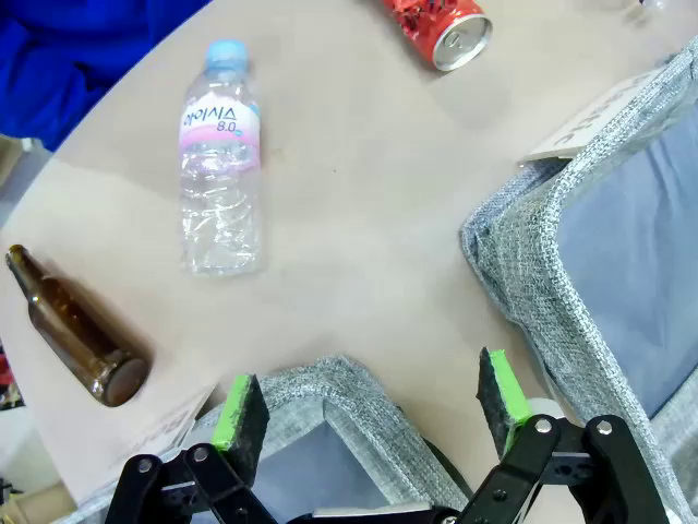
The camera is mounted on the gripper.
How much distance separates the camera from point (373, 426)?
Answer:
6.8 in.
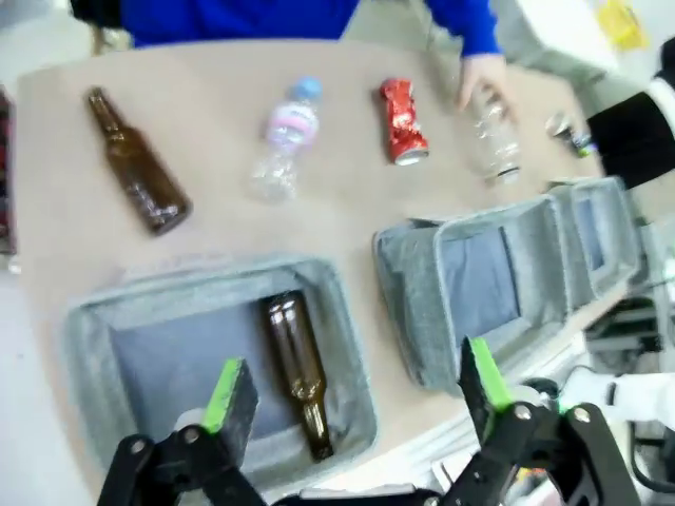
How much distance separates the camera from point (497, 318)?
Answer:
22.4 in.
